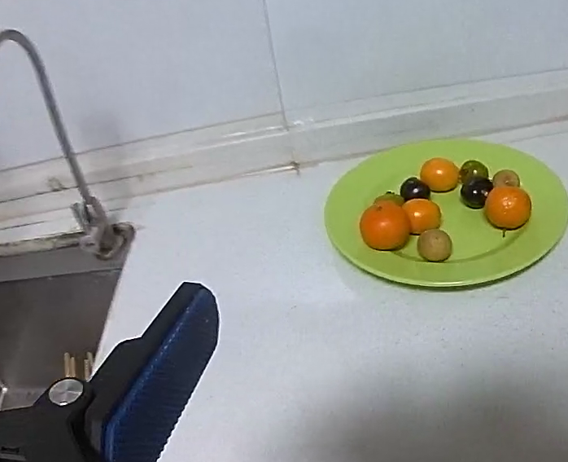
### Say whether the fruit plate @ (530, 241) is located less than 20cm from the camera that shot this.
No.

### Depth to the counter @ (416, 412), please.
29.4cm.

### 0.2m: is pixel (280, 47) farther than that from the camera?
Yes.

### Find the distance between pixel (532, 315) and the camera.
32.6cm.

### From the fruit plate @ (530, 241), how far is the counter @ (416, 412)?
17.2cm.

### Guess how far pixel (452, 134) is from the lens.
54.4cm.

